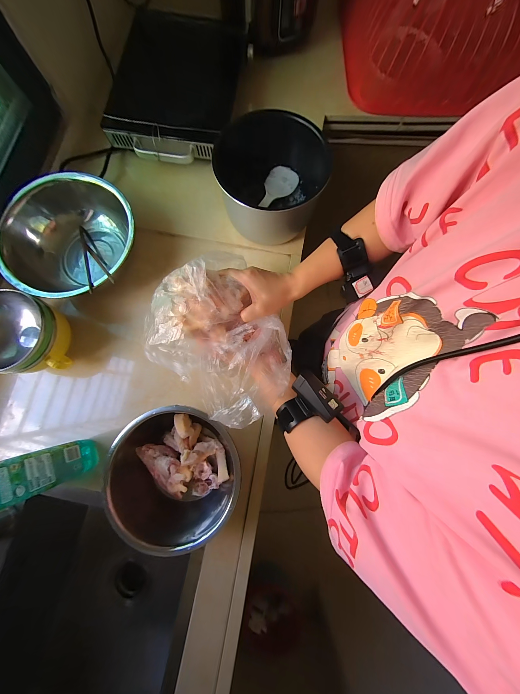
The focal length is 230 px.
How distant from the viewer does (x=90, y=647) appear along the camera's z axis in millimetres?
599

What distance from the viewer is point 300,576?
102.1cm

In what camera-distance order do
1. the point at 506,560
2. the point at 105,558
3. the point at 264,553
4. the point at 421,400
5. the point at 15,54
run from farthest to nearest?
the point at 264,553
the point at 105,558
the point at 15,54
the point at 421,400
the point at 506,560

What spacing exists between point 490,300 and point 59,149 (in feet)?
2.764

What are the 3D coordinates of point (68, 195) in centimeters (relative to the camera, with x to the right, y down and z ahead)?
(-39.2, -31.0, 48.0)

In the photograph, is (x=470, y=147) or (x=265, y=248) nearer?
(x=470, y=147)

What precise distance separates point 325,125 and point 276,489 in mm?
1396

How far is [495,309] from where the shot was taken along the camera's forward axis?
174 mm

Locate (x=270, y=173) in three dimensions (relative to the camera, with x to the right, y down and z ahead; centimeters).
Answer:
(2.4, -39.1, 52.7)

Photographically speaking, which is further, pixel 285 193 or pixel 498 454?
pixel 285 193

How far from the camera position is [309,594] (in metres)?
1.001

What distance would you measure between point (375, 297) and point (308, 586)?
1.311 meters

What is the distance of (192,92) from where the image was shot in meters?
0.593

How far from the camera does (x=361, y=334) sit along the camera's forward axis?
313 millimetres

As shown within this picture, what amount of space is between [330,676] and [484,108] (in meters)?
1.490

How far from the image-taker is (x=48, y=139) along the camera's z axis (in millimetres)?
519

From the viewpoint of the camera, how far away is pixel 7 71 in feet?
1.424

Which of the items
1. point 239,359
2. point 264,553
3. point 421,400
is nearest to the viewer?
point 421,400

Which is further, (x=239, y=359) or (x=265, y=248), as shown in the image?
(x=265, y=248)

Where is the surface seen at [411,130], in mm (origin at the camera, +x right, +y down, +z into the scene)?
(407, -581, 631)

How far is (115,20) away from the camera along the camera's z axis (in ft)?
1.906

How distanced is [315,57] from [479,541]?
38.44 inches

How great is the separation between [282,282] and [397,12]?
0.769m
